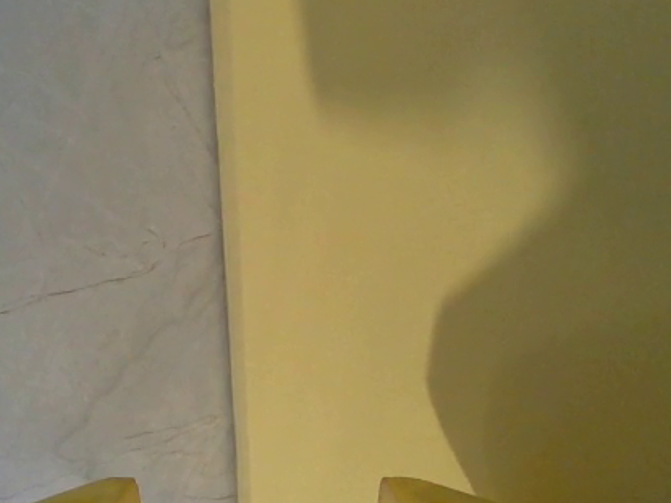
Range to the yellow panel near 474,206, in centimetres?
Around 9.0 cm
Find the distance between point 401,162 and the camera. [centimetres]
Around 10.5 cm
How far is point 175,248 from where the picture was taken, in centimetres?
Around 18.3 cm
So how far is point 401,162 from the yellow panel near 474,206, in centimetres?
Around 1.9 cm
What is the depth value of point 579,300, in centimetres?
Around 7.6 cm
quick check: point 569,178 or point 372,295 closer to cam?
Point 569,178
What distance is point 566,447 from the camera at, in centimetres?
Around 7.8 cm
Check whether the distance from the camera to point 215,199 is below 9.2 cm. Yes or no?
No
